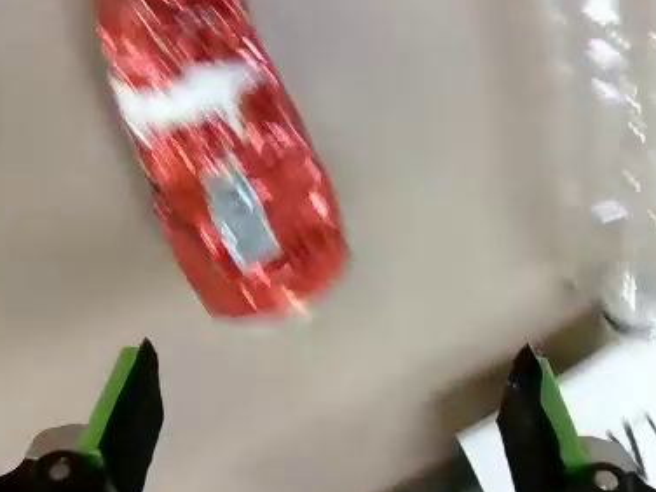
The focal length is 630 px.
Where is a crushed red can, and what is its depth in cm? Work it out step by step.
Position in the image: (243, 196)
Endpoints: (120, 111), (271, 61)
Span in pixels = √((271 − 120)² + (111 − 61)²) = 159 px
Actual span ≈ 4.3 cm
Distance = focal length × actual span / span in pixels = 630 × 4.3 / 159 = 17.0 cm
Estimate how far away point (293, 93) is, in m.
0.213
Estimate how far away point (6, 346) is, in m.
0.208
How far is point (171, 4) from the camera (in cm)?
14.4
